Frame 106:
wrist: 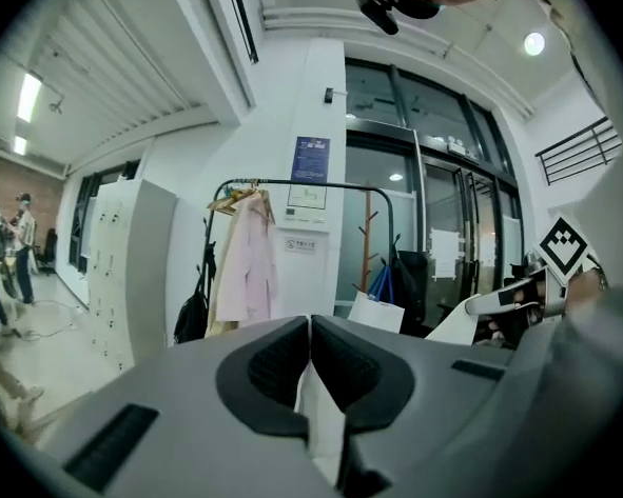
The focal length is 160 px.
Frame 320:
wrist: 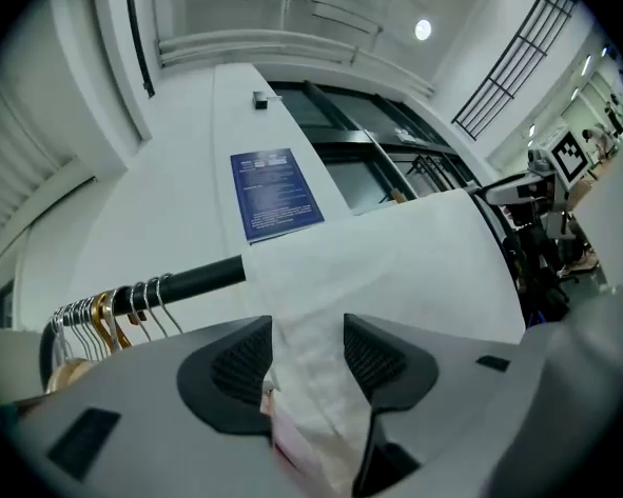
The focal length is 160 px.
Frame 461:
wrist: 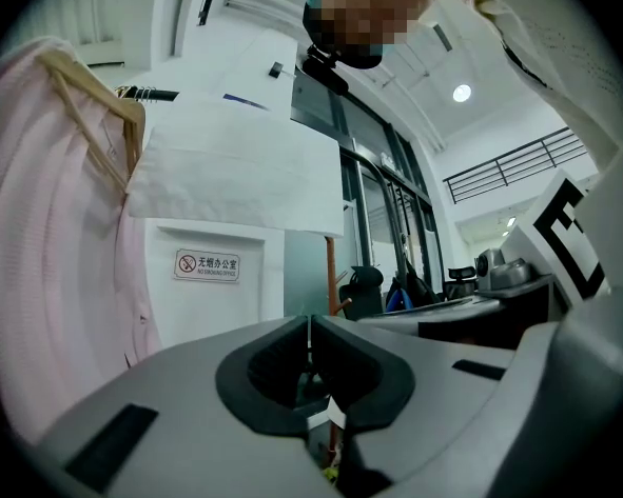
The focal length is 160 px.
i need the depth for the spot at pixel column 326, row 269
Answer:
125 cm
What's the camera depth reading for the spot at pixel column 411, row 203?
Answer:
219 cm
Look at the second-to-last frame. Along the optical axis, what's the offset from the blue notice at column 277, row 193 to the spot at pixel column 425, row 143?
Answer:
125 cm
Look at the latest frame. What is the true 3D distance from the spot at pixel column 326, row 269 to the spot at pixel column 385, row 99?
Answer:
368 cm
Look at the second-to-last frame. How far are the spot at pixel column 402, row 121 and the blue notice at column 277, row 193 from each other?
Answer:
352 cm
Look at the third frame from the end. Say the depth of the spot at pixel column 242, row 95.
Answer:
110 cm
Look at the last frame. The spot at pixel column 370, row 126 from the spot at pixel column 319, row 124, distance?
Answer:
164 cm
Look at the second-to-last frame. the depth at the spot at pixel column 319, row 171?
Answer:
71 cm
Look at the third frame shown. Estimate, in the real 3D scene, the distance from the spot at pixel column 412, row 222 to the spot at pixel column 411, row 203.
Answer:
34 cm
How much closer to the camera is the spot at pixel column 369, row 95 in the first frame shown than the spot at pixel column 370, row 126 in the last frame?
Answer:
49 cm
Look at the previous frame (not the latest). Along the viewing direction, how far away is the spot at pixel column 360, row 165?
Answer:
151 cm
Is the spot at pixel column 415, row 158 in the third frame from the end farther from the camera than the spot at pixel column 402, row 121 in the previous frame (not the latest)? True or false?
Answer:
false
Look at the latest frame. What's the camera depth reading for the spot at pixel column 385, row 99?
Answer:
233 cm
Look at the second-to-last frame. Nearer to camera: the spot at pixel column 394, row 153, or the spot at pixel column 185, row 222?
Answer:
the spot at pixel column 185, row 222
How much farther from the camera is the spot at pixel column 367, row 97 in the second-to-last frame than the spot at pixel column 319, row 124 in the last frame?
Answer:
129 cm
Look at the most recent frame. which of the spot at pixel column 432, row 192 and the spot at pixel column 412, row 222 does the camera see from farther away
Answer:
the spot at pixel column 432, row 192
